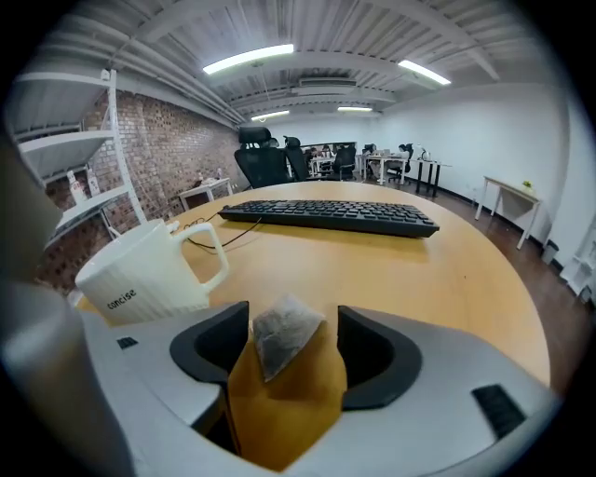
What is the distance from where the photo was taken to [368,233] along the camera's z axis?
208 millimetres

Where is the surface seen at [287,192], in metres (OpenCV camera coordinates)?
(-0.040, -0.170, 0.517)

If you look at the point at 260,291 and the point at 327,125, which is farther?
the point at 327,125

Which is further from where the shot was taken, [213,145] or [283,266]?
[213,145]

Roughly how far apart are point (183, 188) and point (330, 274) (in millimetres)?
2652

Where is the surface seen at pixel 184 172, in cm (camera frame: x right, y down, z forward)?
(-187.1, -107.0, 185.1)

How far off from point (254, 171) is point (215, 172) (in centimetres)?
253.8

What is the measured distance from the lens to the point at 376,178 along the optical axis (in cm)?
381.6

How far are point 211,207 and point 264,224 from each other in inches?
14.49

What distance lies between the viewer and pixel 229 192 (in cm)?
251.2

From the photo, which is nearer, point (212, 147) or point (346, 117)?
point (212, 147)

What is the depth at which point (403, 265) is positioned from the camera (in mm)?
142

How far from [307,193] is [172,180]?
2307mm

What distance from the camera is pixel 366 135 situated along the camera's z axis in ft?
13.598

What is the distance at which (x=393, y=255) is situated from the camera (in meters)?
0.159

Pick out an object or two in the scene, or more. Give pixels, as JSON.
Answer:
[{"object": "mug", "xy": [150, 271]}, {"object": "small grey tea bag", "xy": [282, 334]}]

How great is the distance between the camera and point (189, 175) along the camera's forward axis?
6.472ft

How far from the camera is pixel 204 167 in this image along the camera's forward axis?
2408 mm
